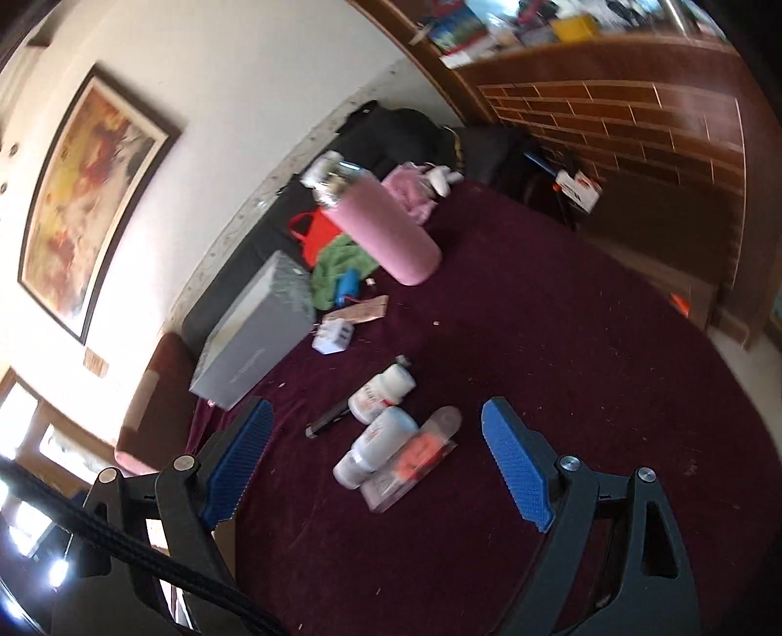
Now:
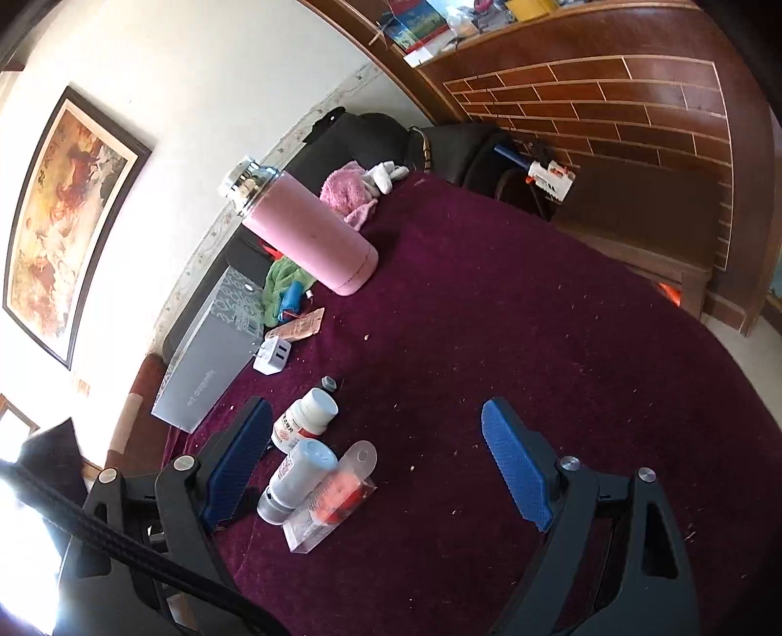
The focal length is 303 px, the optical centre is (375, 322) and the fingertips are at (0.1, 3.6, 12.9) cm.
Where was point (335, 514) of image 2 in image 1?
[417, 472]
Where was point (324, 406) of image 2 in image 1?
[406, 379]
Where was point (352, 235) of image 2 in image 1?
[422, 233]
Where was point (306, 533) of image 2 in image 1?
[387, 491]
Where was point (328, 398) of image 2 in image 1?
[406, 373]
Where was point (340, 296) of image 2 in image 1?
[404, 286]
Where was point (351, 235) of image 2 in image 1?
[422, 233]
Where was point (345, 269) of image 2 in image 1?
[415, 263]
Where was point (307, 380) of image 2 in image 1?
[375, 359]
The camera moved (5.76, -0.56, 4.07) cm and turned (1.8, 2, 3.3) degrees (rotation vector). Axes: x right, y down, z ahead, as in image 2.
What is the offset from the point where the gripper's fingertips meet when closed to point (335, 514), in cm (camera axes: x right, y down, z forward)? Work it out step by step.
Match in image 1: (417, 472)
Lens distortion: too large to triangulate
Estimated depth ≈ 16.2 cm
Right of the camera ≈ -2.5 cm
Down from the camera ≈ 12.2 cm
From the fingertips = (right, down, depth) - fingertips = (-2.5, 12.2, 16.2) - (0.1, 3.6, 12.9) = (-2.6, 8.6, 3.3) cm
Is that point where the fingertips would close? no
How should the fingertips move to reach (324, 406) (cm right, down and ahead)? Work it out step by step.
Match in image 1: (406, 379)
Lens distortion: small
Corrected for the turn = (406, 379) rotated by (-1.8, -2, -3.3) degrees = (399, 387)
Disparity in x = 399 - 324 = 75 px
Pixels from centre = 399 - 375 = 24 px
Depth = (focal length · move right - pixels from centre · move ahead) / disparity = (303 · 5.76 - 24 · 4.07) / 75 = (1745.28 - 97.68) / 75 = 1647.6 / 75 = 22.0 cm
Right of the camera ≈ -3.8 cm
Down from the camera ≈ 6.3 cm
From the fingertips = (right, down, depth) - fingertips = (-3.8, 6.3, 22.0) - (0.1, 3.6, 12.9) = (-3.9, 2.7, 9.1) cm
Is that point where the fingertips would close? no
